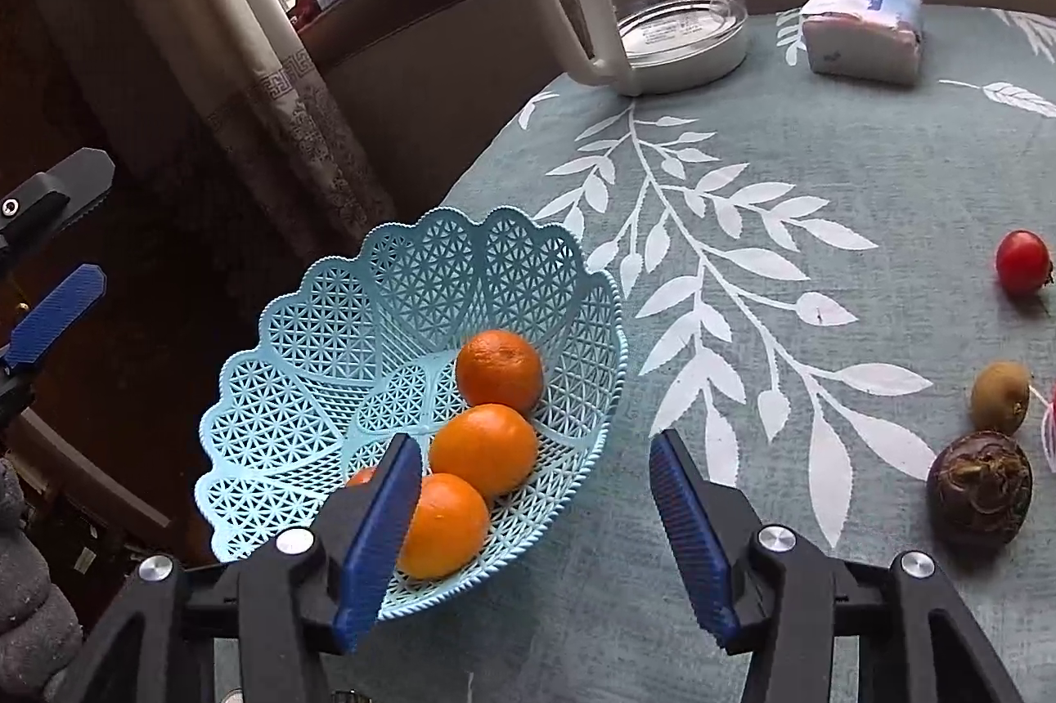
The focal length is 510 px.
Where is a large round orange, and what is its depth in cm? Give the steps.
Position in the image: (496, 369)
Endpoints: (455, 363), (542, 375)
Size in the image = √((542 - 455)² + (375 - 363)²) = 88 px
Actual size ≈ 3.8 cm
Depth = focal length × actual size / size in the image = 510 × 3.8 / 88 = 22.0 cm
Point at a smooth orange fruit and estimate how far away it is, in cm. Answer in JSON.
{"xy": [451, 517], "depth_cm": 16.0}
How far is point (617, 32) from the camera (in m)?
0.365
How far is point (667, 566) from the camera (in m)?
0.158
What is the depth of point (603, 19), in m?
0.356
